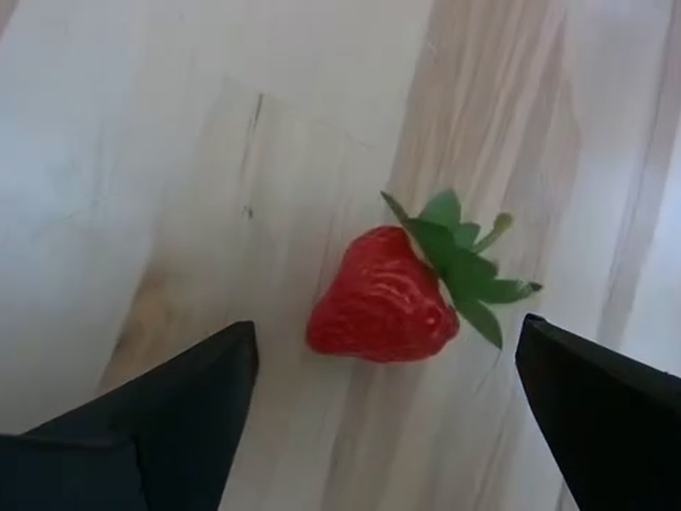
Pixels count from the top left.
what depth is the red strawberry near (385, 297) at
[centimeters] 11.0
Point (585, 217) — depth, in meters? 0.154
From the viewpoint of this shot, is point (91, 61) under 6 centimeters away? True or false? False
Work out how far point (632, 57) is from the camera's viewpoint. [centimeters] 16.5
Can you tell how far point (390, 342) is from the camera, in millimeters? 114
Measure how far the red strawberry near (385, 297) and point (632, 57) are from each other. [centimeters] 13.7
